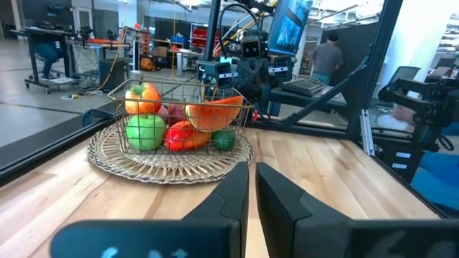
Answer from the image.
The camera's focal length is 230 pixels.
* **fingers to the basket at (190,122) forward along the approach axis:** 29.5 cm
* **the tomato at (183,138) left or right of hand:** left
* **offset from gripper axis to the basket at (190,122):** 8.4 cm to the left, 7.0 cm down
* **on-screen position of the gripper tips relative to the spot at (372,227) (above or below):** above
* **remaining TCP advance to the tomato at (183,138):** 27.3 cm
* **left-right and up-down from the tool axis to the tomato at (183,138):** 9.3 cm to the left, 9.2 cm down
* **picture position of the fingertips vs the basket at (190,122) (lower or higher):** lower
